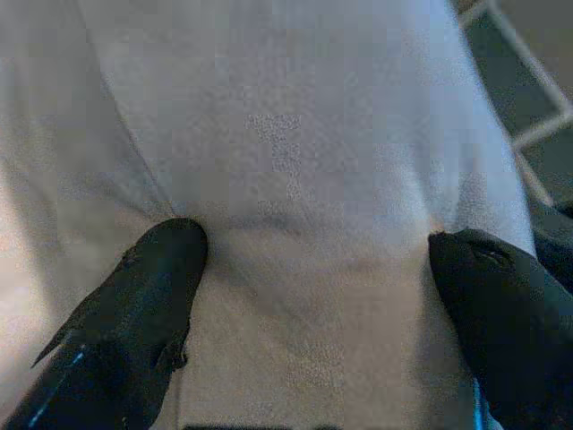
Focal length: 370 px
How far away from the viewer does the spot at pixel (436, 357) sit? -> 8.4 cm
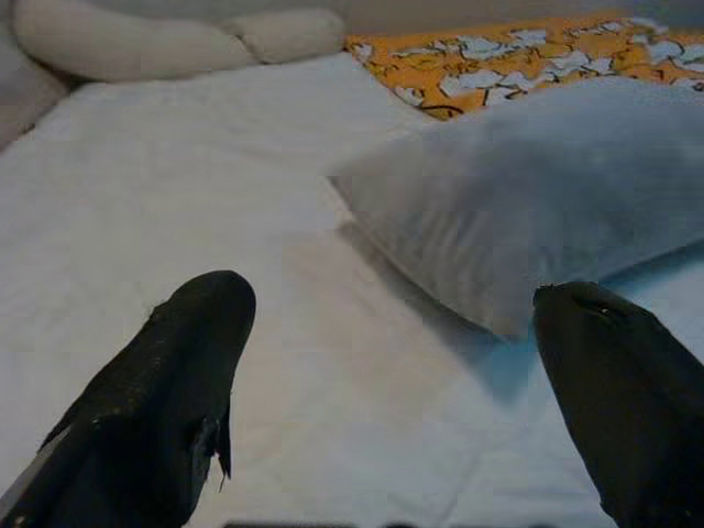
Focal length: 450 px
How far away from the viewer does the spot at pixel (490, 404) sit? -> 33.8 cm
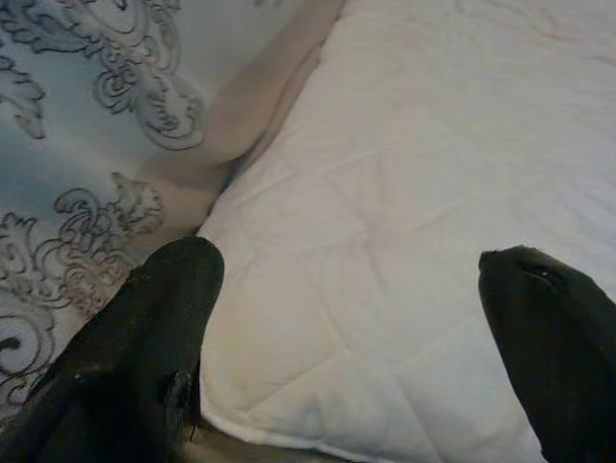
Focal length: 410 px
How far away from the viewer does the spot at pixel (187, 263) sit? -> 8.5 cm
